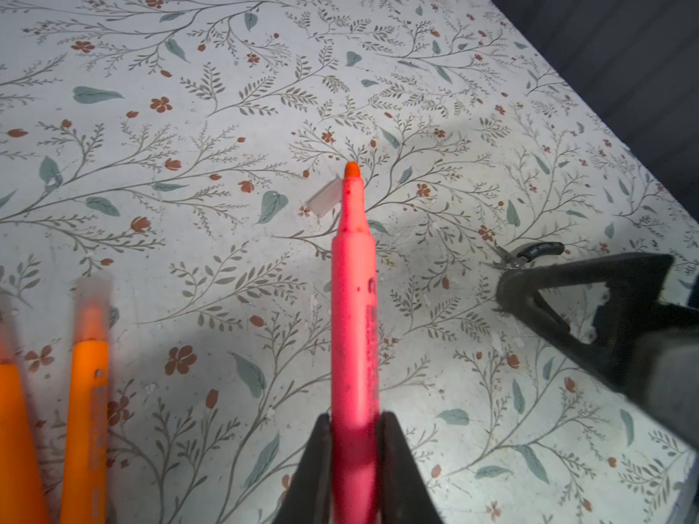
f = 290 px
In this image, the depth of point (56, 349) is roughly 7in.
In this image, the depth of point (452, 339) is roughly 9in.
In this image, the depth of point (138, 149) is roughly 9in.
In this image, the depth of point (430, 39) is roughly 17in.
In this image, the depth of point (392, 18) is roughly 16in.
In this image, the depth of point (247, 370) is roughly 7in.
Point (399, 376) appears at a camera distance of 8in.
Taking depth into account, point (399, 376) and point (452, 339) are 2in apart.
